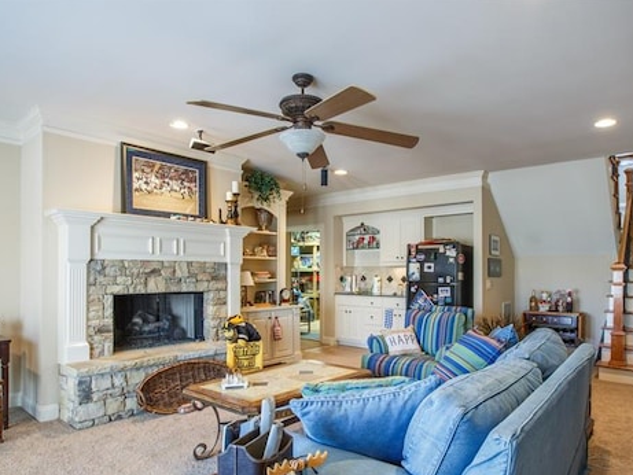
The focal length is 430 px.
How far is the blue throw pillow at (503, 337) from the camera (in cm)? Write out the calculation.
Edge pixels: (490, 337), (513, 324)
Actual span ≈ 18.4 cm
Span in pixels = √((513 − 490)² + (337 − 324)²) = 26 px
Distance = focal length × actual span / span in pixels = 430 × 18.4 / 26 = 304.3 cm
